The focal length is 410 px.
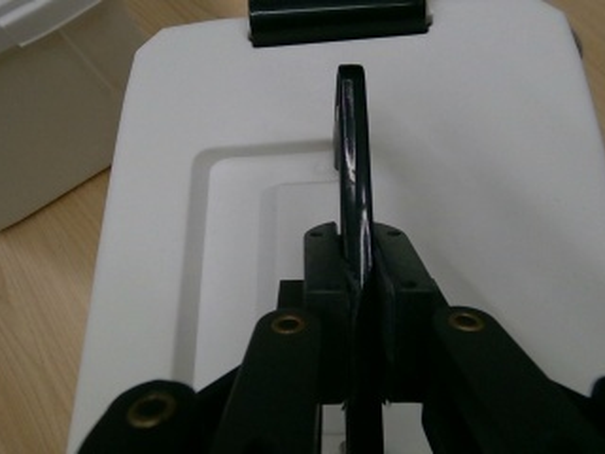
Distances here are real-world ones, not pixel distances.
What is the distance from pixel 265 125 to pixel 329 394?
0.435 feet

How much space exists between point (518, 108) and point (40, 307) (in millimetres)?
292

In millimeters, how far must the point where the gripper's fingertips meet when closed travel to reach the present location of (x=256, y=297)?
69

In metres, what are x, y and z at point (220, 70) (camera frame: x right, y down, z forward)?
(-0.038, -0.073, 0.193)

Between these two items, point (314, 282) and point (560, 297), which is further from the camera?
point (560, 297)

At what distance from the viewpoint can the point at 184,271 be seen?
0.169m

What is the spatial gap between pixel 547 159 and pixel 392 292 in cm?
12.8

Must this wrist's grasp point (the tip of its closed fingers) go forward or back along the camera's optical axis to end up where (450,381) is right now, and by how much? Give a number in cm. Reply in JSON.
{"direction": "back", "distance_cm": 4.8}

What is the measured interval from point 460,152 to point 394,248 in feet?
0.320

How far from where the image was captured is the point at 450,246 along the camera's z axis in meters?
0.159

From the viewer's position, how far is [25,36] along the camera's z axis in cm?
17.3

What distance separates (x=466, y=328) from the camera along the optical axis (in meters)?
0.069

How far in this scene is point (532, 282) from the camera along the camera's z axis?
147mm

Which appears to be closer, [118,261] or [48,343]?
[118,261]

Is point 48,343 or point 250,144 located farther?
point 48,343

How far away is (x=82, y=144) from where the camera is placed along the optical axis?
0.248 meters

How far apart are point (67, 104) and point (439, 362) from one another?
226mm

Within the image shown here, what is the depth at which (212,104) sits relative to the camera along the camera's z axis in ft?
0.620

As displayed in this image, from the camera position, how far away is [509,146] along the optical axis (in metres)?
0.168

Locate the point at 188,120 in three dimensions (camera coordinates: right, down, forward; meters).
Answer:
(-0.052, -0.049, 0.188)

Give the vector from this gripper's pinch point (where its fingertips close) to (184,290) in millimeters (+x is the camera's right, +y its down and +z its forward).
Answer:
(-60, 17, 55)

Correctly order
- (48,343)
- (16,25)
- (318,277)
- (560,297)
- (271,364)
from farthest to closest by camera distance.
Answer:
(48,343)
(16,25)
(560,297)
(318,277)
(271,364)

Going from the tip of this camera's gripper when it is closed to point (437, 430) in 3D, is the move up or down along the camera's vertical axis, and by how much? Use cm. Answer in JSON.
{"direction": "down", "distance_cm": 2.7}

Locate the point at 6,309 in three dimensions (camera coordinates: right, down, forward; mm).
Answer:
(-187, 52, 264)

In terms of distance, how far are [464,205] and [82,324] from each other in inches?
9.19

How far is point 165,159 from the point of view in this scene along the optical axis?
184 millimetres

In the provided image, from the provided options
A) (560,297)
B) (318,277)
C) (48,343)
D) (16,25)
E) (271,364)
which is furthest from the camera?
(48,343)
